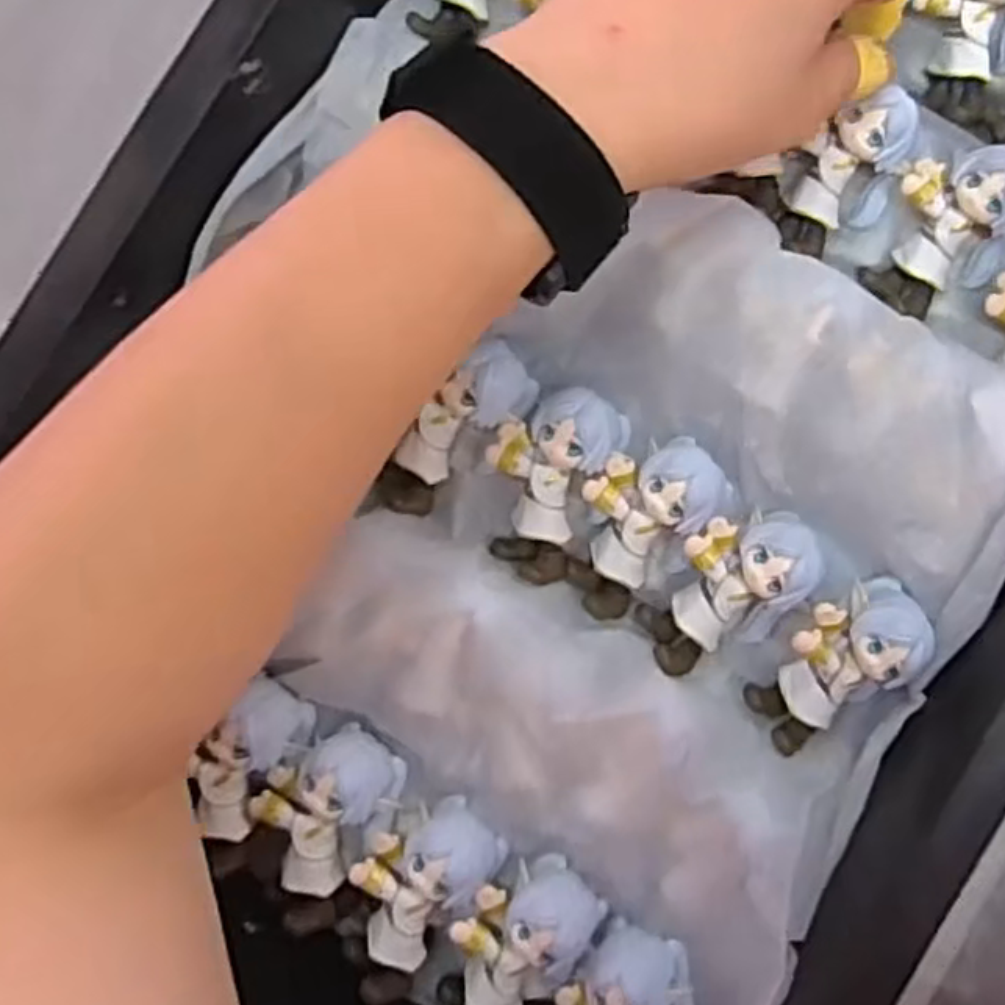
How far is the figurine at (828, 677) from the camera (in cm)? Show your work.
Edges: (750, 709), (920, 605)
Real span ≈ 6.4 cm
Span in pixels = √((920 − 750)² + (709 − 605)²) = 199 px
Focal length ≈ 1010 px
Distance from the camera = focal length × real span / span in pixels = 1010 × 6.4 / 199 = 32.5 cm
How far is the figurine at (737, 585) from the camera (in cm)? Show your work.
Edges: (649, 631), (812, 530)
Real span ≈ 6.3 cm
Span in pixels = √((812 − 649)² + (631 − 530)²) = 192 px
Distance from the camera = focal length × real span / span in pixels = 1010 × 6.3 / 192 = 33.1 cm
